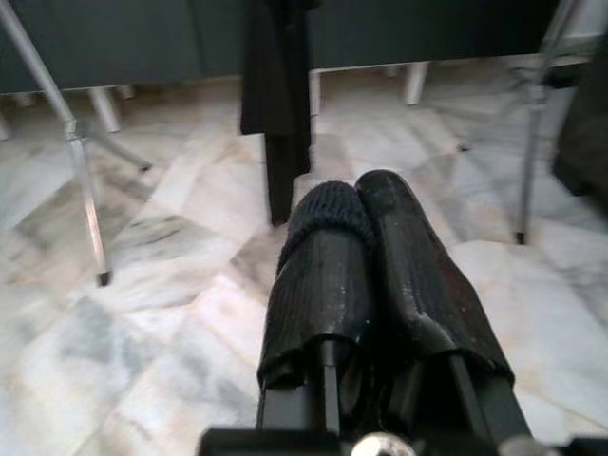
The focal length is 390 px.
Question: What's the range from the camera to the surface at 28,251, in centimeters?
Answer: 101 cm.

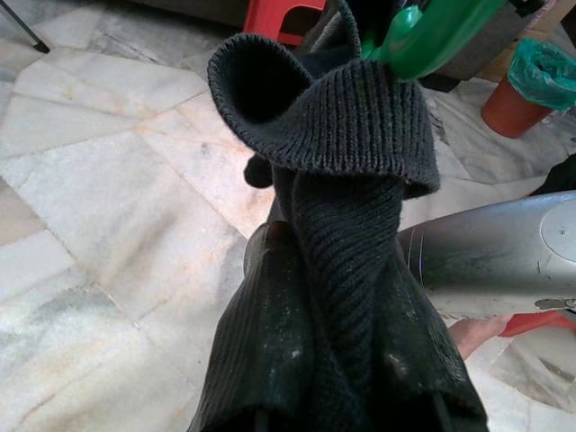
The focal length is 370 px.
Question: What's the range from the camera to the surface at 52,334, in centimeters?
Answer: 71 cm.

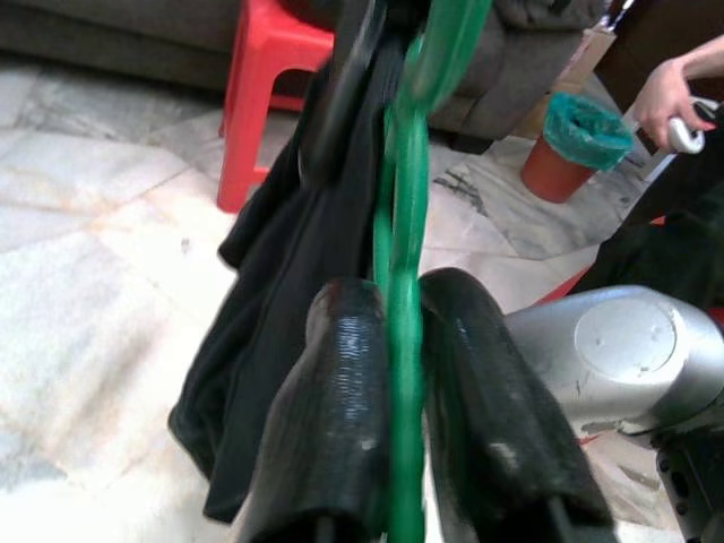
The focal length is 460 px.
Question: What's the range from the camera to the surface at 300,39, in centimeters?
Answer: 91 cm.

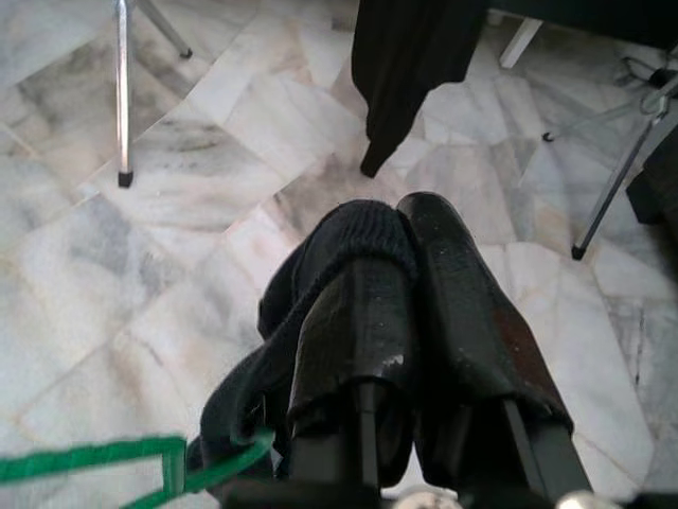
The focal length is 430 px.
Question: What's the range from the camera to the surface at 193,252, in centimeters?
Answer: 86 cm.

